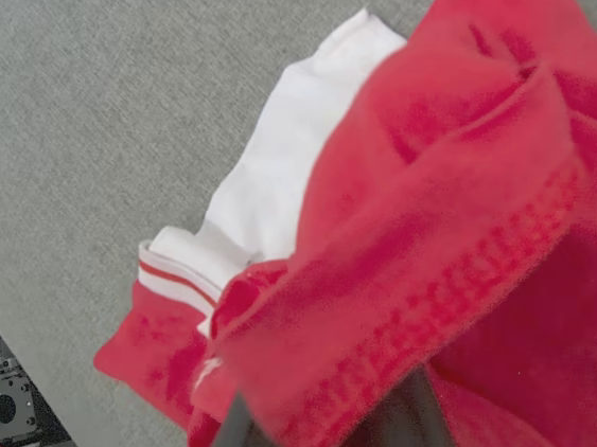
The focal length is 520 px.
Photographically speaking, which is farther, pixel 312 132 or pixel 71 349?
pixel 71 349

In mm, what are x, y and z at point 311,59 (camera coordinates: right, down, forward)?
(4, -55, 170)

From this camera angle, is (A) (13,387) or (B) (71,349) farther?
(A) (13,387)

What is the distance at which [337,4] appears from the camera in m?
0.168

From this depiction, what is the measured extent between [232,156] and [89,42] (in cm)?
8.4

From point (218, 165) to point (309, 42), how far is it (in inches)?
2.11

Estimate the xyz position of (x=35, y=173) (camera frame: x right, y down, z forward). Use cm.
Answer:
(-11.3, -2.2, 22.8)

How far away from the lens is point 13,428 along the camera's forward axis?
47.8cm

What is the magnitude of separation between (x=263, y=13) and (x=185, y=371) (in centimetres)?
12.4

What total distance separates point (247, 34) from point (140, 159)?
2.50 inches

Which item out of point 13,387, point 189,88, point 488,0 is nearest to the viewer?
point 488,0

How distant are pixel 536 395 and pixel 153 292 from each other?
0.119 metres

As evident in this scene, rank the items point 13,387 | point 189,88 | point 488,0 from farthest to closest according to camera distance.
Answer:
point 13,387 → point 189,88 → point 488,0

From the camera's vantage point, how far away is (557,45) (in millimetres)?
134

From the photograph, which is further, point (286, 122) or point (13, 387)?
point (13, 387)

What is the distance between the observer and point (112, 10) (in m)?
0.206

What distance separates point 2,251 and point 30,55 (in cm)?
8.9

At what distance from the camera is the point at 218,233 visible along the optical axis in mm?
176

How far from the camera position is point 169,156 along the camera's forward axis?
0.197m

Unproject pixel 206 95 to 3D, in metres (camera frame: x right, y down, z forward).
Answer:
(-0.033, -0.047, 0.189)

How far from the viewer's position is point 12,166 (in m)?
0.234

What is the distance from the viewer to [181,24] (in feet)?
0.633

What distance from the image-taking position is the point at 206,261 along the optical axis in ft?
0.550
